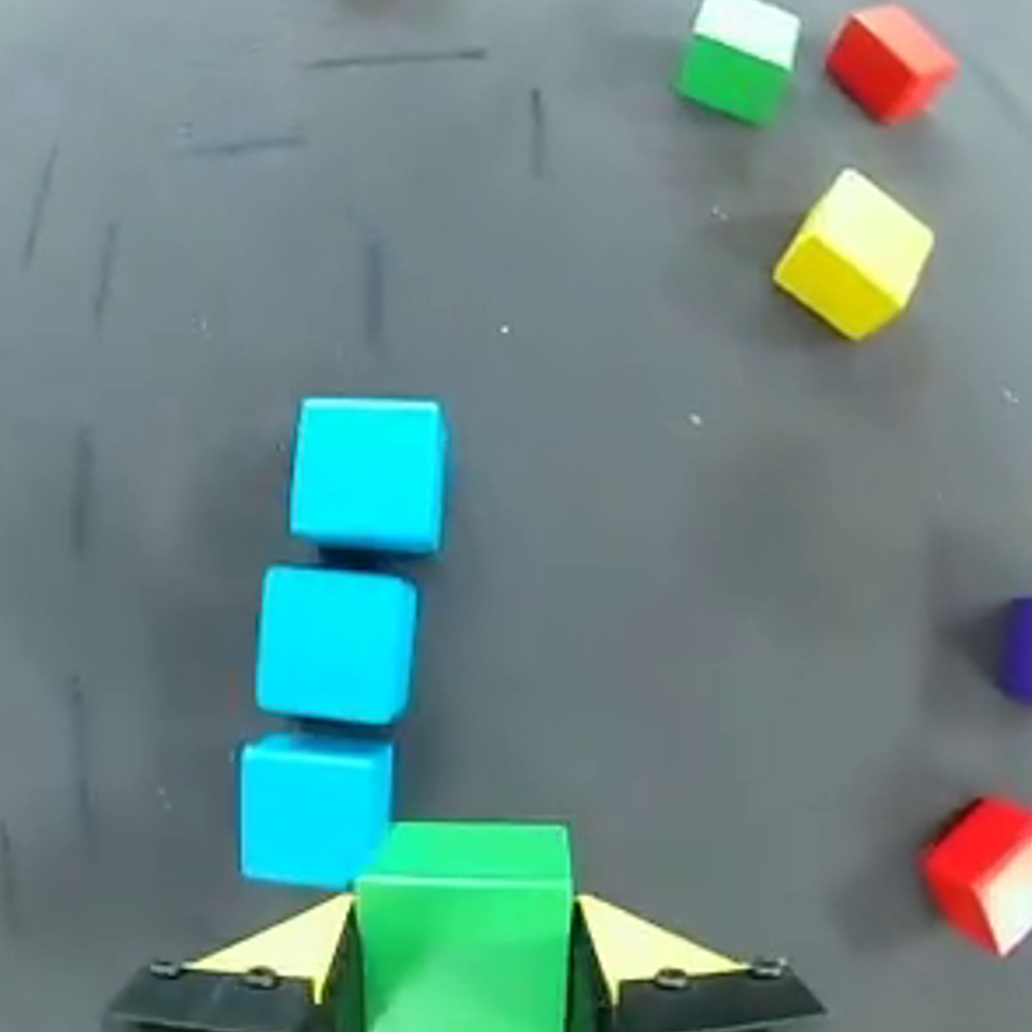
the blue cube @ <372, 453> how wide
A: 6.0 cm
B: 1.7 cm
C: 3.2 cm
C
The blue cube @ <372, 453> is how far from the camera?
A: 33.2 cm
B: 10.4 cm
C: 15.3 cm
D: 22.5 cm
C
